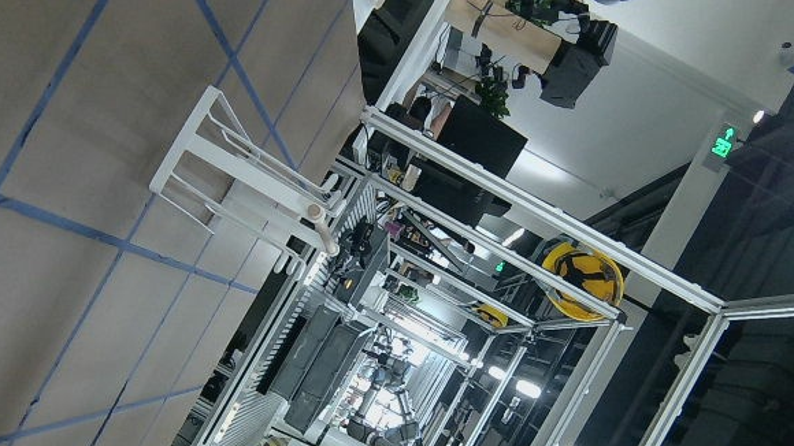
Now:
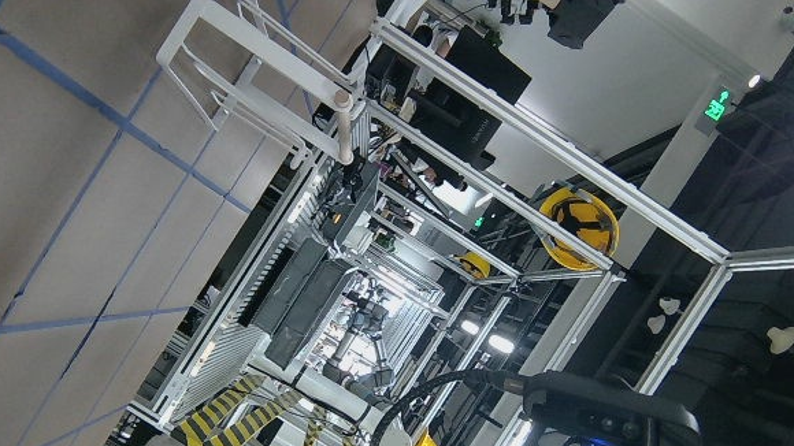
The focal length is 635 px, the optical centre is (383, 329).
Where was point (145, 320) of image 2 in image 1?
[160, 404]
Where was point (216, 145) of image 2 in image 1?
[216, 245]
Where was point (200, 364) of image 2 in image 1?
[222, 433]
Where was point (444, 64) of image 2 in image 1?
[432, 145]
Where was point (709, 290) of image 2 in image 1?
[708, 339]
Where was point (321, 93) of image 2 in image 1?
[296, 208]
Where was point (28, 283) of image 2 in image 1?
[42, 391]
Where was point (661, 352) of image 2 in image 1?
[666, 402]
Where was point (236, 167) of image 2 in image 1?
[237, 259]
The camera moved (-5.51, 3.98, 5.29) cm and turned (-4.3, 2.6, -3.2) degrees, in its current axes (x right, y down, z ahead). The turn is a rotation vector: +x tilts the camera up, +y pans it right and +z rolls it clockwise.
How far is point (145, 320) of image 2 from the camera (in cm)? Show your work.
In image 1: (160, 404)
Lens distortion: small
Corrected for the turn = (160, 404) rotated by (4.3, -2.6, 3.2) degrees = (126, 343)
Parallax in y = 343 - 320 = 23 px
Pixels from centre = 343 - 329 = 14 px
Depth = (focal length · move down - pixels from centre · move ahead) / parallax = (635 · 3.98 - 14 · 5.29) / 23 = (2527.3 - 74.06) / 23 = 2453.24 / 23 = 106.7 cm
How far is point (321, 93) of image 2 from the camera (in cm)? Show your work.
In image 1: (296, 208)
Lens distortion: small
Corrected for the turn = (296, 208) rotated by (4.3, -2.6, 3.2) degrees = (273, 151)
Parallax in y = 151 - 93 = 58 px
Pixels from centre = 151 - 329 = -178 px
Depth = (focal length · move down - pixels from centre · move ahead) / parallax = (635 · 3.98 - (-178) · 5.29) / 58 = (2527.3 - (-941.62)) / 58 = 3468.92 / 58 = 59.8 cm
